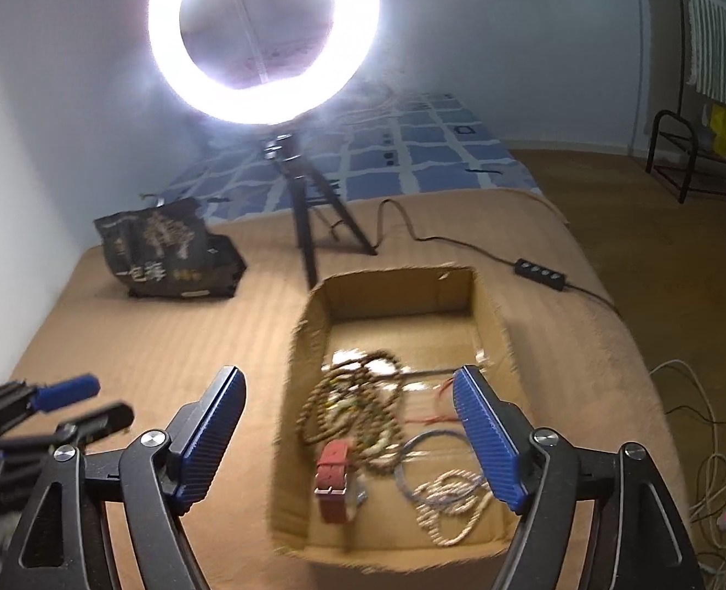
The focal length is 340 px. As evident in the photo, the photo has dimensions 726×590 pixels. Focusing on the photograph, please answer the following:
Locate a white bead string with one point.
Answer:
[451,505]

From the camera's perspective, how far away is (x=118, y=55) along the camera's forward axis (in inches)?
22.93

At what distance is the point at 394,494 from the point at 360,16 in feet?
1.29

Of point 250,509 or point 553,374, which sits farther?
point 553,374

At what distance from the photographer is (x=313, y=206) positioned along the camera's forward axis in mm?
591

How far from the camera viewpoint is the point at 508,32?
3.568 ft

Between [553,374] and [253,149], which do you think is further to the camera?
[253,149]

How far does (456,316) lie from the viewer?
0.35 meters

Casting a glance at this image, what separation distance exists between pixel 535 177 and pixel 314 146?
96.1 cm

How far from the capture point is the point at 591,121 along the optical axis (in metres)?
1.31

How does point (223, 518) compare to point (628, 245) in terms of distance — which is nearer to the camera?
point (223, 518)

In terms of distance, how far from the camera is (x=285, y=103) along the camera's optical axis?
29.7cm

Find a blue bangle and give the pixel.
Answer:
[432, 442]

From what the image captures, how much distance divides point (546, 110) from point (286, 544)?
1866 millimetres

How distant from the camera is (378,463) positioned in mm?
247

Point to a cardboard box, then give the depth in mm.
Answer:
(307,338), 309 mm

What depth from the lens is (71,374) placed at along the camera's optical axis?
1.175ft

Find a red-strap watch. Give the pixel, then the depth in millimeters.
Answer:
[335, 481], 193 millimeters

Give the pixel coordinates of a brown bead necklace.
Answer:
[351,404]

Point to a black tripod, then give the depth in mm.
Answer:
(302, 223), 382 mm

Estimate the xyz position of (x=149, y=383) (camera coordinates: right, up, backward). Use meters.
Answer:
(-0.259, -0.112, -0.342)

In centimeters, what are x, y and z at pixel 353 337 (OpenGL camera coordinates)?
(-1.0, -4.4, -35.2)

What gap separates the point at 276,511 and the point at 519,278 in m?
0.36
